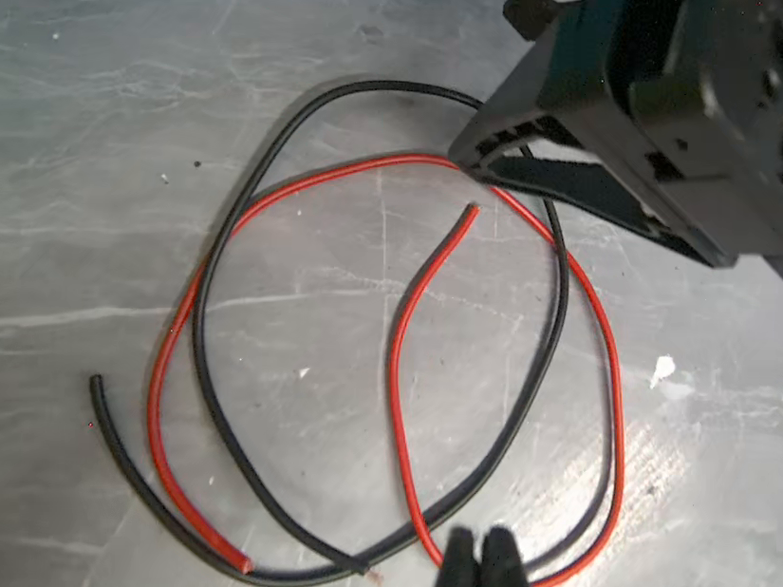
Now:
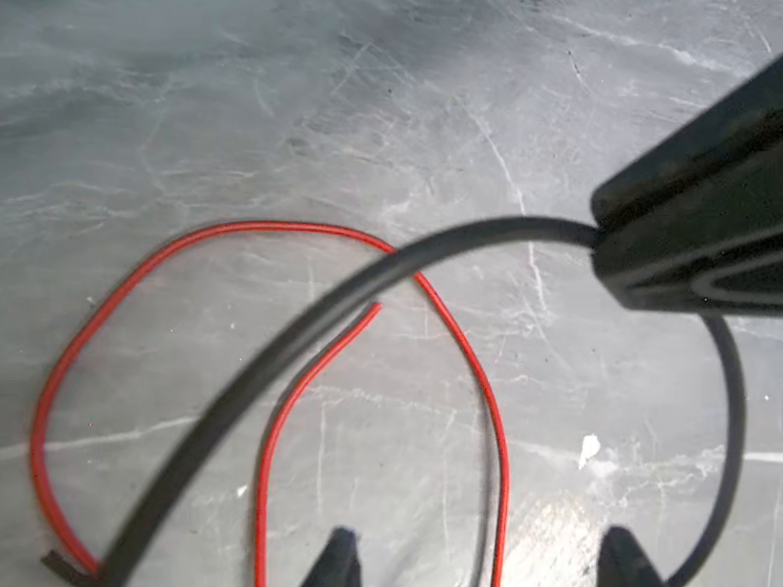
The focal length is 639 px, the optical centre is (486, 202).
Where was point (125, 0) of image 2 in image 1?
out of view
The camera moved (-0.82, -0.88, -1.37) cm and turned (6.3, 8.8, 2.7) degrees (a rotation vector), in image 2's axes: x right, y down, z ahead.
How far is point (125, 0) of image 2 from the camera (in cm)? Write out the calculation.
Same point in image 1: out of view, so can't triangulate
Depth by eye ≈ 22.6 cm
